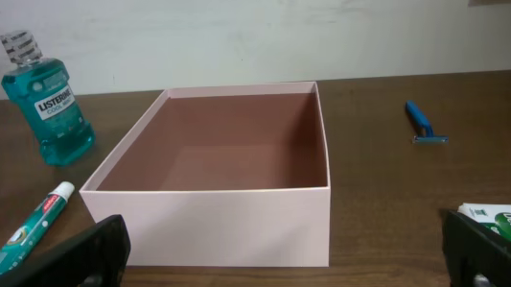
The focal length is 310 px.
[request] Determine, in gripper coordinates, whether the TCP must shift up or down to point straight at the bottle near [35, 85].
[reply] down
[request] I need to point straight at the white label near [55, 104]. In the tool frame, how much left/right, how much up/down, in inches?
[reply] left 11.5 inches; down 3.1 inches
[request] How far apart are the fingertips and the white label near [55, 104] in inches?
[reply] 16.7 inches
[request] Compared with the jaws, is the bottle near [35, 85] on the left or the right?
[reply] left
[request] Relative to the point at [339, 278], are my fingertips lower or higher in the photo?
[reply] higher
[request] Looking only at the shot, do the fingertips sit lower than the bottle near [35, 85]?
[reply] yes
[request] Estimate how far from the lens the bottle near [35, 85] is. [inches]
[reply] 15.0 inches
